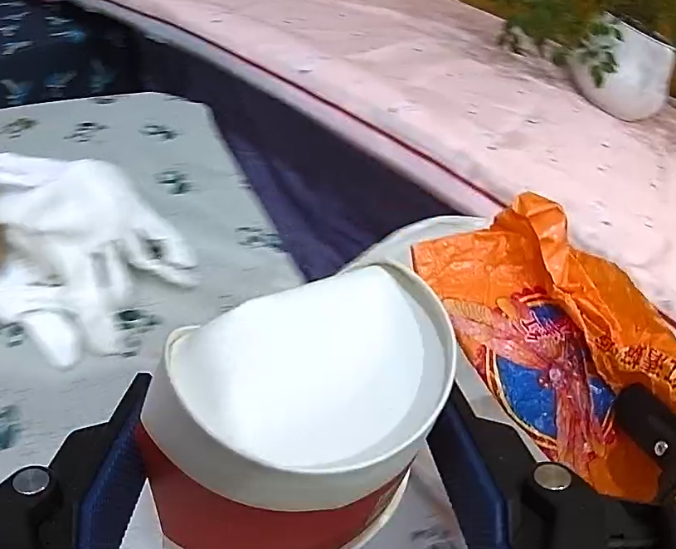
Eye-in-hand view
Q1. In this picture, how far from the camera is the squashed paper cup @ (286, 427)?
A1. 7.2 cm

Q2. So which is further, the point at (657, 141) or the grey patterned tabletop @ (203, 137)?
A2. the point at (657, 141)

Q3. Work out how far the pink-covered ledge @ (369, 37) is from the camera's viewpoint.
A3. 61.5 cm

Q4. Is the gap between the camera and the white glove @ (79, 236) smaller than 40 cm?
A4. yes

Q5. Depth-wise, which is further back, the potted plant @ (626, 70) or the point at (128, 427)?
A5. the potted plant @ (626, 70)

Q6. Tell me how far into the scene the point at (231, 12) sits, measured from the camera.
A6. 54.7 cm

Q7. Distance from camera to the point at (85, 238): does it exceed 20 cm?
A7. yes

